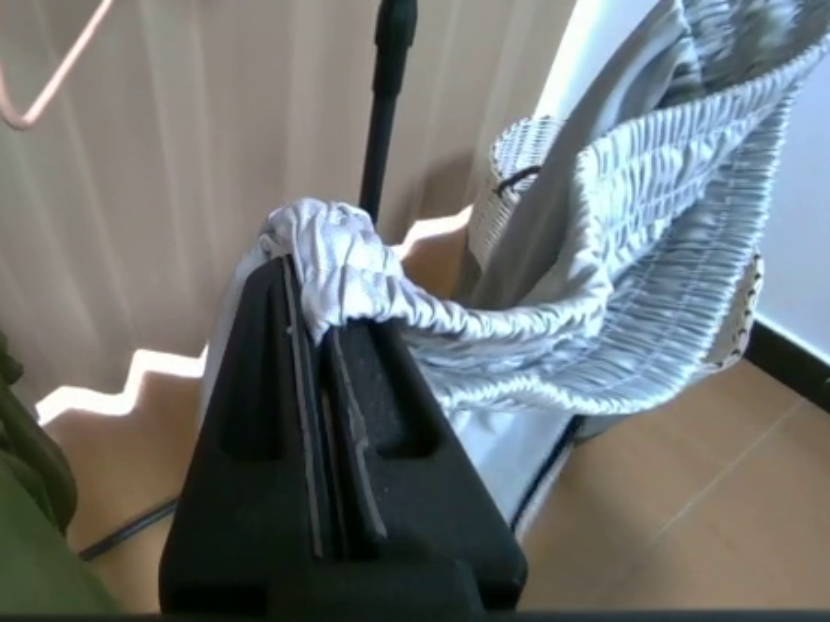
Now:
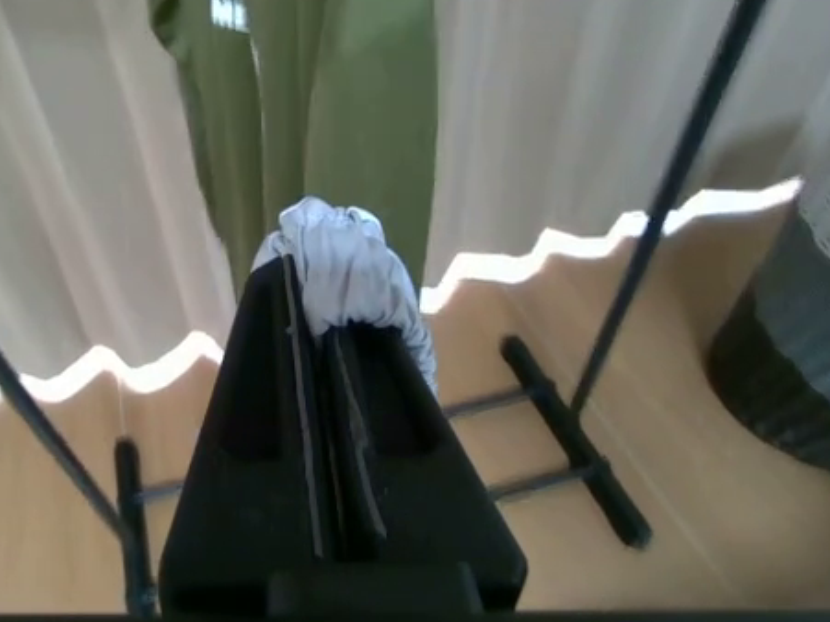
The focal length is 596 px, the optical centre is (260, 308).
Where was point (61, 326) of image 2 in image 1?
out of view
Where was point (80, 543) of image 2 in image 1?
out of view
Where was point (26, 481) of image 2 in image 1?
out of view
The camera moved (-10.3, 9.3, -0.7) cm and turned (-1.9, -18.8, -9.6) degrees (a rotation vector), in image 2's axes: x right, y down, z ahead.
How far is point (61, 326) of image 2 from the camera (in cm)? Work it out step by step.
Same point in image 1: out of view, so can't triangulate
Depth ≈ 101.4 cm
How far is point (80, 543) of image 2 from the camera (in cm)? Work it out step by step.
Same point in image 1: out of view, so can't triangulate
Depth ≈ 93.5 cm
